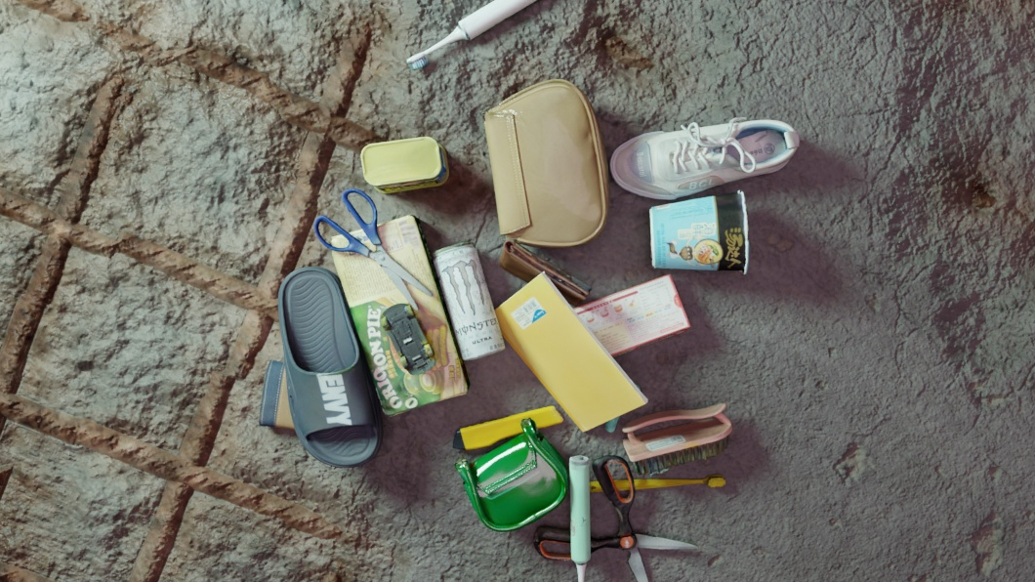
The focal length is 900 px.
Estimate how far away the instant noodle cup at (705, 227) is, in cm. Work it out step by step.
Opposite edges: (650, 232), (748, 232)
Physical size ≈ 12.6 cm
Apparent size = 748 - 650 = 98 px
Depth = focal length × physical size / apparent size = 900 × 12.6 / 98 = 115.7 cm
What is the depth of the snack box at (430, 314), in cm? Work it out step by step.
Opposite edges: (380, 223), (437, 403)
Physical size ≈ 24.3 cm
Apparent size = √((437 - 380)² + (403 - 223)²) = 189 px
Depth = focal length × physical size / apparent size = 900 × 24.3 / 189 = 115.7 cm
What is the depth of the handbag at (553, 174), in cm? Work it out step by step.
Opposite edges: (549, 79), (549, 247)
Physical size ≈ 21.2 cm
Apparent size = 247 - 79 = 168 px
Depth = focal length × physical size / apparent size = 900 × 21.2 / 168 = 113.6 cm
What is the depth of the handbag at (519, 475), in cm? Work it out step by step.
Opposite edges: (473, 508), (559, 453)
Physical size ≈ 13.5 cm
Apparent size = √((559 - 473)² + (508 - 453)²) = 102 px
Depth = focal length × physical size / apparent size = 900 × 13.5 / 102 = 119.1 cm
